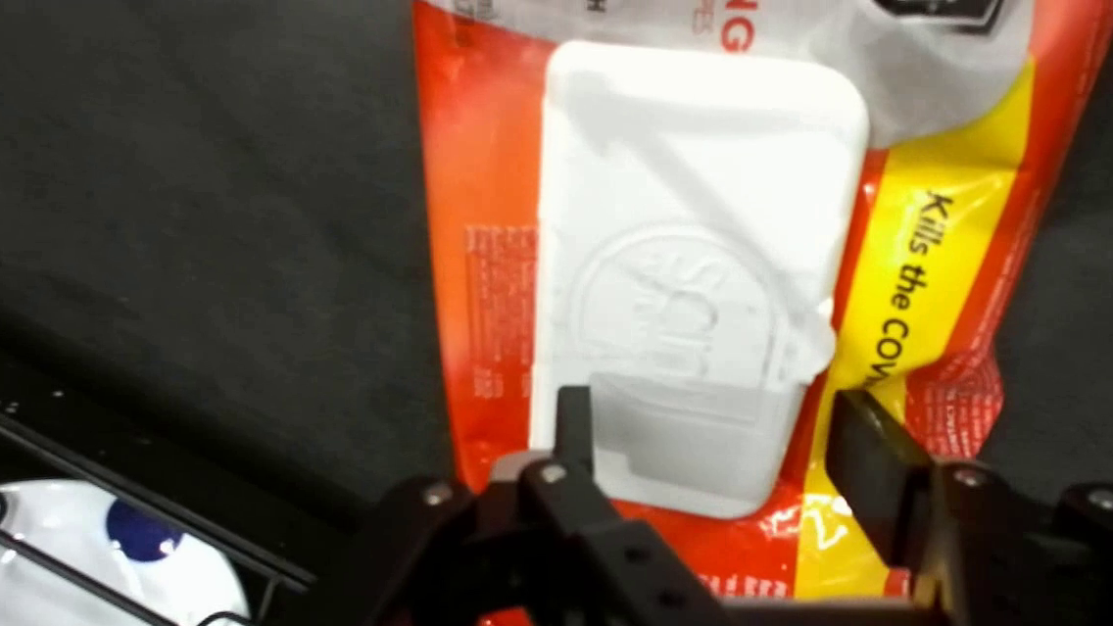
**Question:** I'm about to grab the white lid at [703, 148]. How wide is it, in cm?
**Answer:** 6.6 cm

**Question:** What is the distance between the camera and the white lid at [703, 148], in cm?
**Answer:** 15.0 cm

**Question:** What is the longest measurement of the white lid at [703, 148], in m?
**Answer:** 0.108 m

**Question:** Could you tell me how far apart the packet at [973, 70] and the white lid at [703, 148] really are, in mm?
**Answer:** 51 mm

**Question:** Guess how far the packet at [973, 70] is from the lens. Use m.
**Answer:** 0.134 m

